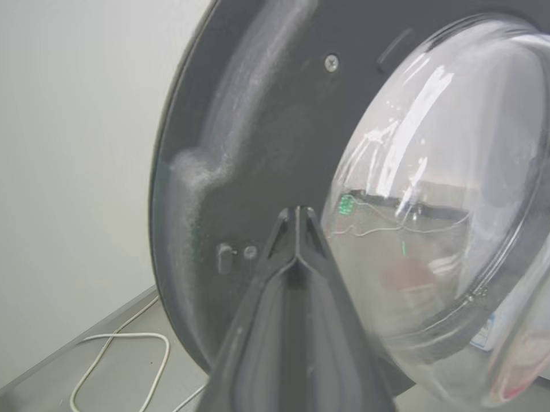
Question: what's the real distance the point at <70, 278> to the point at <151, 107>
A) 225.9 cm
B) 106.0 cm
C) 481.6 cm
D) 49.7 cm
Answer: D

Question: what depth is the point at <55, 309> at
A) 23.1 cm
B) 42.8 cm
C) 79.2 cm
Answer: C

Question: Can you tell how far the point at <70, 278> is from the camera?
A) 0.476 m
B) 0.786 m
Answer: B

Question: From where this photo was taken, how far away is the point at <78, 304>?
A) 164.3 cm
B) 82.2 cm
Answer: B

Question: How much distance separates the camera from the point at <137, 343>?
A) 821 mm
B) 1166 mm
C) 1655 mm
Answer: A

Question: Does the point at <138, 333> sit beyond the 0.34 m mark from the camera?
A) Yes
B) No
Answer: A

